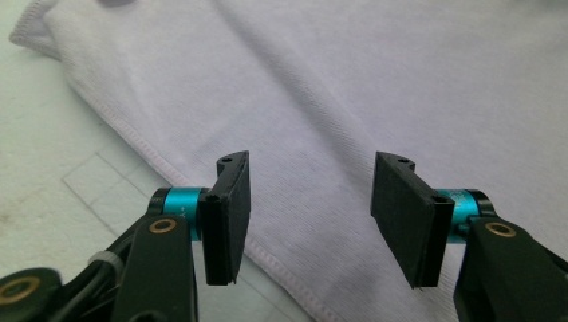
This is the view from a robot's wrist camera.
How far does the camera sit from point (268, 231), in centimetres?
12.9 centimetres

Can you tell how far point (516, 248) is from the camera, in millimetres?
61 millimetres

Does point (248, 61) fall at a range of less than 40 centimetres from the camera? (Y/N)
Y

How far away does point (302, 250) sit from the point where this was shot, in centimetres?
12.5 centimetres

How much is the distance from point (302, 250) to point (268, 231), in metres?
0.017 metres

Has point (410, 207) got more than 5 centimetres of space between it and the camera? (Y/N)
Y

